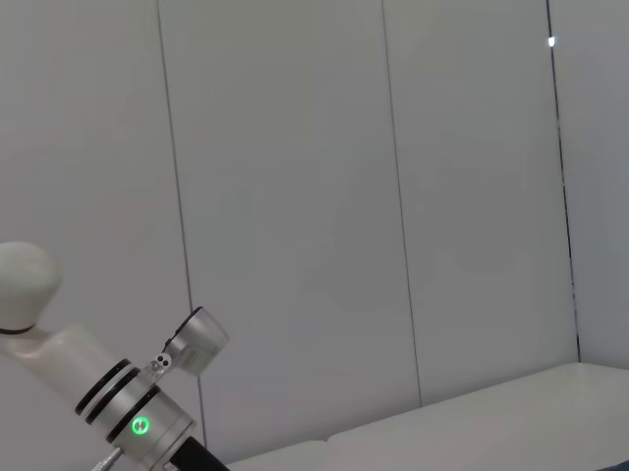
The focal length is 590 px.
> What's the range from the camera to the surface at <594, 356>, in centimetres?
About 113 centimetres.
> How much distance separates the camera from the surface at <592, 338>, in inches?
About 44 inches.
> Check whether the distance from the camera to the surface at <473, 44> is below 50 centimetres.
No.
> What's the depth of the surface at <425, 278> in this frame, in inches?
About 40 inches.
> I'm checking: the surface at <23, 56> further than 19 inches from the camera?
Yes.
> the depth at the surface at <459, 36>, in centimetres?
About 104 centimetres.
